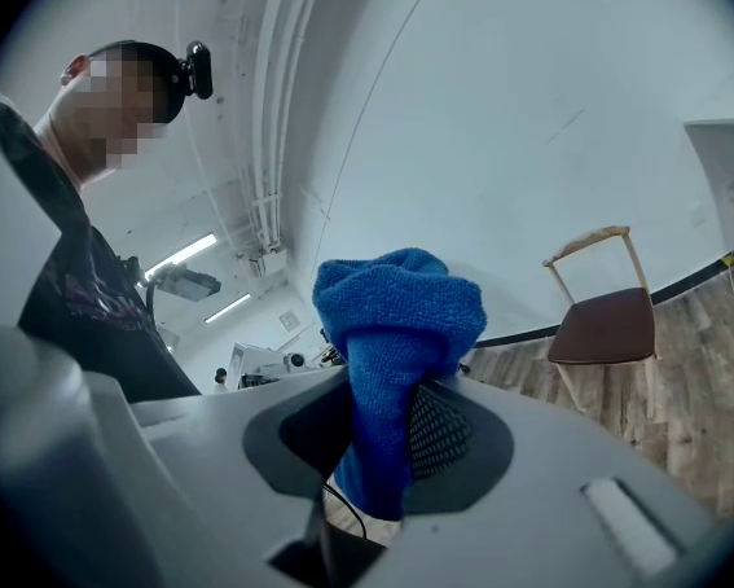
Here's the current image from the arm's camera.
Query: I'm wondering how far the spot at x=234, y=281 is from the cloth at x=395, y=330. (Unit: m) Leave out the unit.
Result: 4.90
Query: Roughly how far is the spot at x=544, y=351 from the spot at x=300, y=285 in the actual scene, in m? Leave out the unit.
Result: 4.58
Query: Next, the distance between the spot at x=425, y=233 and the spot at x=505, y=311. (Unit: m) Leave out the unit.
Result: 0.85
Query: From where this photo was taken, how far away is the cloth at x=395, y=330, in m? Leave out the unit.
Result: 0.08
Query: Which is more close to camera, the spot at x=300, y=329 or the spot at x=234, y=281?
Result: spot at x=234, y=281
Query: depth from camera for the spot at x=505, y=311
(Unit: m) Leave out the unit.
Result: 1.24
